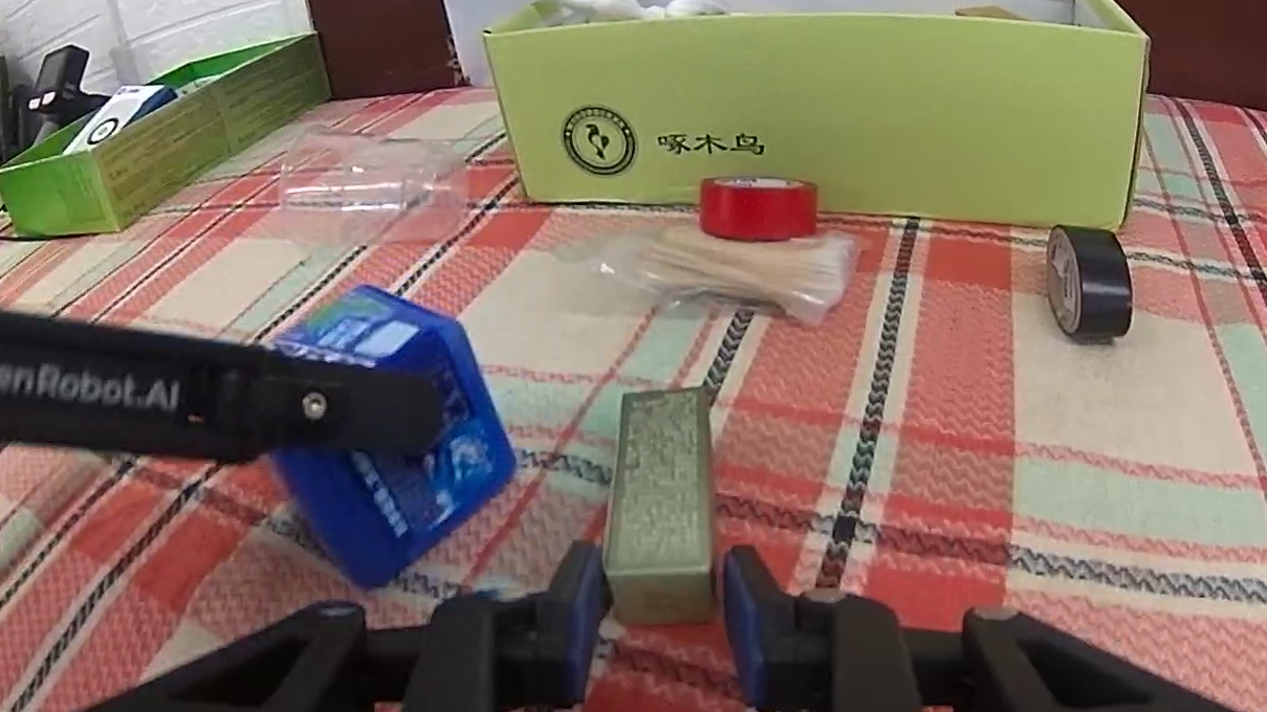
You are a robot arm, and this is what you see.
[request] Across, is the red roll located at (736, 205) bigger than 10 mm?
A: No
B: Yes
[reply] B
[request] Which is nearer to the camera, would you say: the box located at (852, 78) or the black tape roll located at (1090, 295)?
A: the box
B: the black tape roll
[reply] B
[request] Estimate the actual length of the red roll located at (736, 205).
A: 104 mm
B: 68 mm
C: 44 mm
[reply] C
[request] How far does the red roll located at (736, 205) lie from the point of view of this shot?
A: 284 mm
B: 1093 mm
C: 445 mm
D: 697 mm
[reply] A
